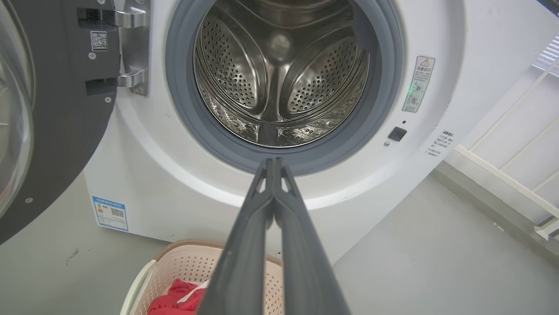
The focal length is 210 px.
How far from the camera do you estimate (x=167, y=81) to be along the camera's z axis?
0.318m

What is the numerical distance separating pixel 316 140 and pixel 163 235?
17.02 inches

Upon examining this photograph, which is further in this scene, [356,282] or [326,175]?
[356,282]

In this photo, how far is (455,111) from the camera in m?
0.315

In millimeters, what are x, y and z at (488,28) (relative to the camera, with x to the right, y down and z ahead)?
(258, -152, 252)

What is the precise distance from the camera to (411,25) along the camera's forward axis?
10.63 inches

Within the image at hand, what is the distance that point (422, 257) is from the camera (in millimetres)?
835

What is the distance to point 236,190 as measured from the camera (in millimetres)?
443

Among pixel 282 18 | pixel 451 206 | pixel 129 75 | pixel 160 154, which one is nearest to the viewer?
pixel 129 75

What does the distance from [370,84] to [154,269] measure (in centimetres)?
50.1

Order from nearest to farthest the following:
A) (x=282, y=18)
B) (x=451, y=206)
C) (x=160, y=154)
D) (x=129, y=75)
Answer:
1. (x=129, y=75)
2. (x=160, y=154)
3. (x=282, y=18)
4. (x=451, y=206)

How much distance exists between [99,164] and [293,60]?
0.620 meters

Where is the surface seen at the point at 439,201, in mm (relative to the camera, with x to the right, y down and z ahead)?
(914, 291, 1212)

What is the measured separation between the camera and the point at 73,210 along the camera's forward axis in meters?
0.534

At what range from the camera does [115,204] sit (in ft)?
1.490

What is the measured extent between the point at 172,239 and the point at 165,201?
0.488 ft

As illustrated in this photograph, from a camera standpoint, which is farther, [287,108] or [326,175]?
[287,108]

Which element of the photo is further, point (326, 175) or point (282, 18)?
point (282, 18)

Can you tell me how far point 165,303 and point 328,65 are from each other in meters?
0.788

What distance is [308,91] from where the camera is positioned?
0.802 metres

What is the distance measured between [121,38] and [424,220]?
1283 millimetres

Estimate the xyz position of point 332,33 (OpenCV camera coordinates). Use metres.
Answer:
(0.172, -0.380, 0.692)

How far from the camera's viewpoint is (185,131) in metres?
0.368
